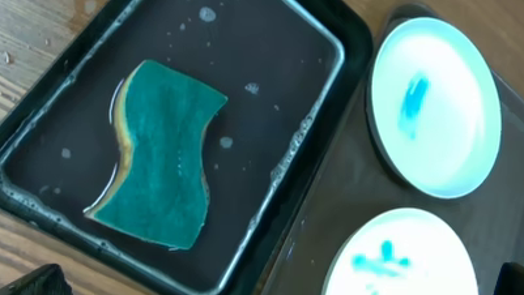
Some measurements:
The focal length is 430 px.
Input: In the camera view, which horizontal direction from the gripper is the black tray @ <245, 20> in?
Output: left
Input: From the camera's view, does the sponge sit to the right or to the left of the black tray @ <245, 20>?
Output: left
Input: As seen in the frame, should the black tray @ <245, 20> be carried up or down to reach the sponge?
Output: down
